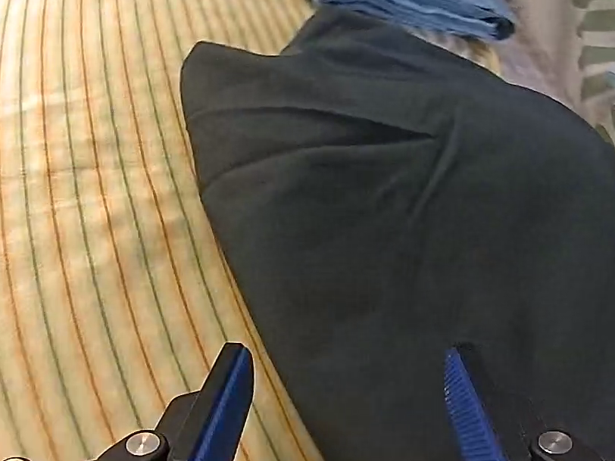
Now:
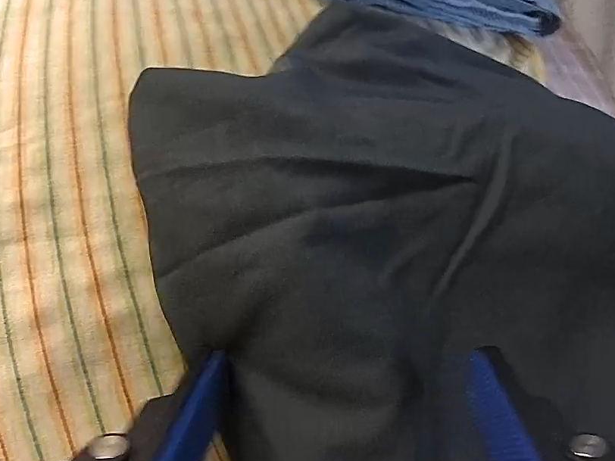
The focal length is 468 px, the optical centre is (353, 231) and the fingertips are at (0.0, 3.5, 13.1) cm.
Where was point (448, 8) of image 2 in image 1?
[417, 14]
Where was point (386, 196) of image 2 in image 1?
[368, 142]
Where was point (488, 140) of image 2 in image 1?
[445, 111]
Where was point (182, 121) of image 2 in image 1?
[225, 78]
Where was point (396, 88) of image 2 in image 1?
[375, 71]
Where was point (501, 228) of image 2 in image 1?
[458, 175]
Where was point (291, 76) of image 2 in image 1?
[296, 57]
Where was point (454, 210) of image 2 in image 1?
[422, 156]
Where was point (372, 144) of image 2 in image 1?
[357, 105]
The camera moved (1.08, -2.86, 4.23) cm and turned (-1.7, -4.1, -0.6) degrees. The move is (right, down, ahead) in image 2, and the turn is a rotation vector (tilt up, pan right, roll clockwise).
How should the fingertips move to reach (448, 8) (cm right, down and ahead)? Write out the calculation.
Same point in image 1: (417, 14)
Lens distortion: too large to triangulate
Estimated depth: about 24.1 cm
Right of the camera: about 5.4 cm
Down from the camera: about -12.7 cm
Offset = (right, down, depth) - fingertips = (5.4, -12.7, 24.1) - (0.0, 3.5, 13.1) = (5.4, -16.2, 11.0) cm
Between the fingers? no
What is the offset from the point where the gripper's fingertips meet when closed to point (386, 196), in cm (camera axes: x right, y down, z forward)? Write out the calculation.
Same point in image 1: (368, 142)
Lens distortion: small
Without the rotation = (368, 142) rotated by (1.7, 4.1, 0.6) degrees = (403, 127)
Parallax in y = 127 - 196 = -69 px
Pixels from centre = 127 - 231 = -104 px
Depth = (focal length * move down - pixels from centre * move ahead) / parallax = (468 * (-2.86) - (-104) * 4.23) / (-69) = (-1338.48 - (-439.92)) / (-69) = -898.56 / (-69) = 13.0 cm
Right of the camera = (x - centre x) * depth / focal length = (386 - 353) * 13.0 / 468 = 0.9 cm
Down from the camera = (y - centre y) * depth / focal length = (196 - 231) * 13.0 / 468 = -1.0 cm
Offset = (right, down, depth) - fingertips = (0.9, -1.0, 13.0) - (0.0, 3.5, 13.1) = (0.9, -4.5, -0.1) cm
Between the fingers? no
